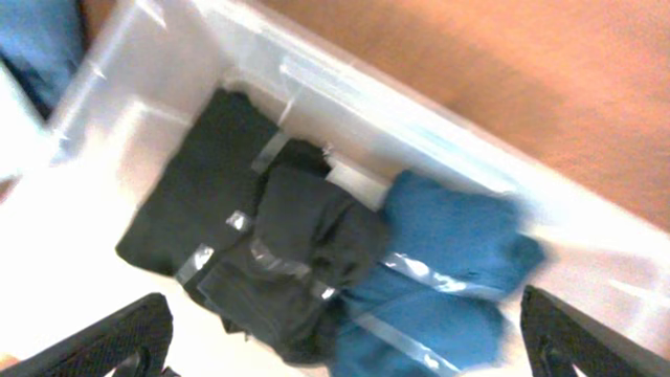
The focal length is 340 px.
how far from the blue cloth at (454, 228) are the gripper tips right now
Answer: 18cm
Which horizontal and vertical shift centers the end effector on the container at (178, 48)?
Answer: left by 13cm, up by 6cm
What's the approach distance from the fingertips to the container at (178, 48)?
Answer: 23cm
